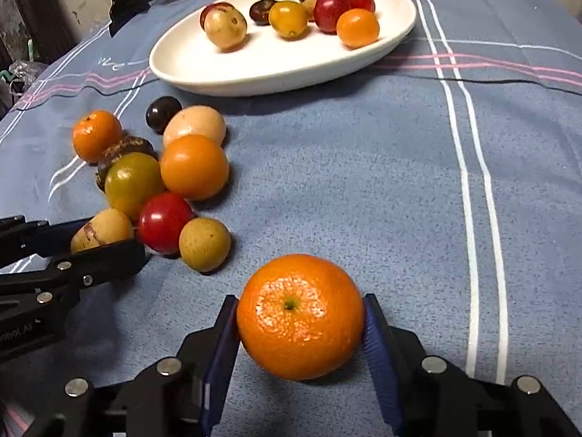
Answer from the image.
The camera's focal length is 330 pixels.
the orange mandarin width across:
4.3cm.
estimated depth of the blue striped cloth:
13.6cm.
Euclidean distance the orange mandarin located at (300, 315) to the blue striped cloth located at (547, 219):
13.6cm.
